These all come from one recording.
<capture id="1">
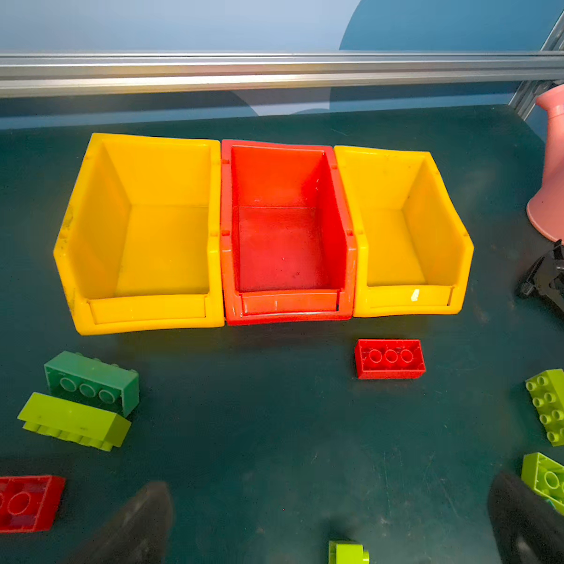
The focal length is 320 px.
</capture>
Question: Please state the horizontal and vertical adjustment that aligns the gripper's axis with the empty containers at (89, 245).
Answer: 19.9 centimeters left, 0.6 centimeters up

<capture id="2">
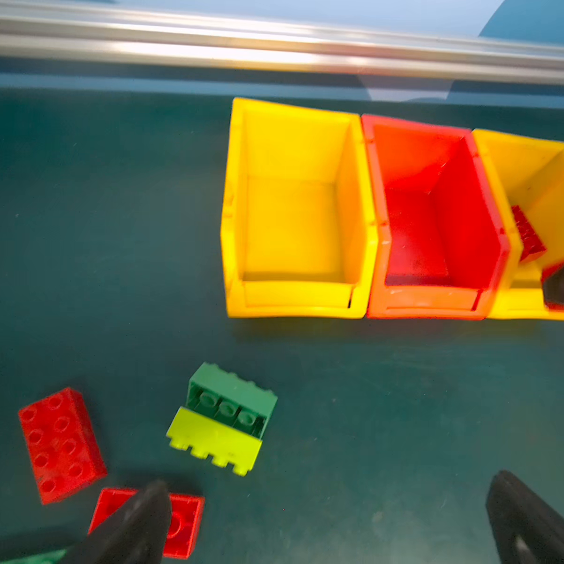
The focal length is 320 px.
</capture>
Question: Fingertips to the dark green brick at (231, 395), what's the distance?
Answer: 15.3 centimeters

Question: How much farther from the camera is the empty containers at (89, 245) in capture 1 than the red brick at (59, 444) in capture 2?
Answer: 5.3 centimeters

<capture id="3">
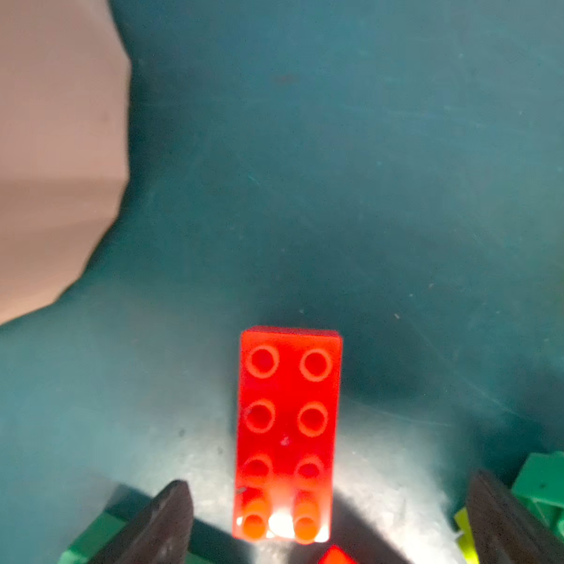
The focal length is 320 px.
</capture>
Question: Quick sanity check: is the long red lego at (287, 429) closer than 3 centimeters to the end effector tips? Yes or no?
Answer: yes

